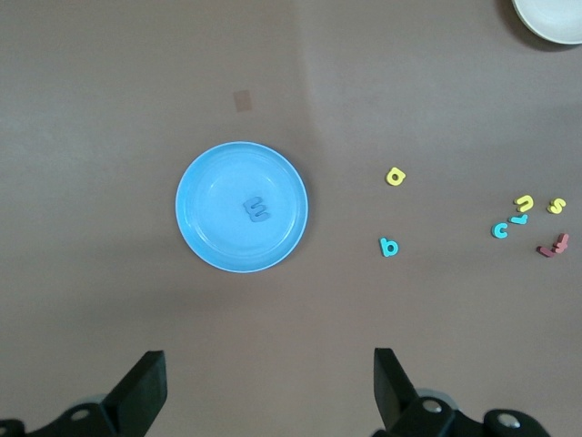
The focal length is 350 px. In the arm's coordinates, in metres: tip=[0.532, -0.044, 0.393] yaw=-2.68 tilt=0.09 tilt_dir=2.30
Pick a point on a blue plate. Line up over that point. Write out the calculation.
Blue plate: pixel (241, 198)
Going straight down, the gripper lands at: (281, 219)
Gap right in the picture ≈ -0.061 m
Gap up in the picture ≈ 0.035 m
Picture right, in the arm's axes = (cos(yaw), sin(yaw)) = (cos(-2.68), sin(-2.68)) = (-0.895, -0.445)
Picture up, in the arm's axes = (-sin(yaw), cos(yaw)) = (0.445, -0.895)
Move = gap right * picture right + gap up * picture up = -0.061 * (-0.895, -0.445) + 0.035 * (0.445, -0.895) = (0.070, -0.004) m
New position = tip + move = (0.532, -0.044) + (0.070, -0.004) = (0.602, -0.048) m
Length of the move = sqrt(0.070^2 + (-0.004)^2) = 0.070 m
Lined up to begin with (within 0.02 m)? 0.070 >= 0.02, so no
